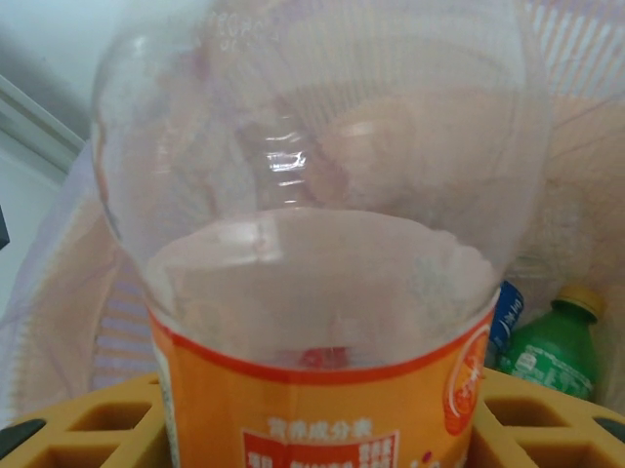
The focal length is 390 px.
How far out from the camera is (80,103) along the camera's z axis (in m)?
0.39

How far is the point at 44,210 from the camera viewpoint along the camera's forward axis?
0.34 metres

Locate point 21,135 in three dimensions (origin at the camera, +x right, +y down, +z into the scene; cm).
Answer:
(-24.7, -8.6, 32.9)

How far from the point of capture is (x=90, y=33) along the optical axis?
322 mm

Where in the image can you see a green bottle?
(552, 352)

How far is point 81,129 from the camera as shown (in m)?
0.39

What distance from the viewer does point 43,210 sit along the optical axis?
1.118 feet

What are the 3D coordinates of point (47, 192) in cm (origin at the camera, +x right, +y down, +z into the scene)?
(-23.8, -3.8, 34.8)

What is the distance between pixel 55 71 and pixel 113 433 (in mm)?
396

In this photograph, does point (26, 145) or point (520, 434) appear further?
point (26, 145)

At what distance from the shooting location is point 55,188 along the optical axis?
35.8cm

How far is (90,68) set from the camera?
1.156ft

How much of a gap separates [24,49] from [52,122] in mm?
61

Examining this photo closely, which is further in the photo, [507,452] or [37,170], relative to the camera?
[37,170]

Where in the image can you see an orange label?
[322,400]

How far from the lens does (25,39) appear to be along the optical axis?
1.048 feet

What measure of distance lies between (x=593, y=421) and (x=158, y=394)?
0.07 meters

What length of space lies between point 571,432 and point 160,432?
6.3cm
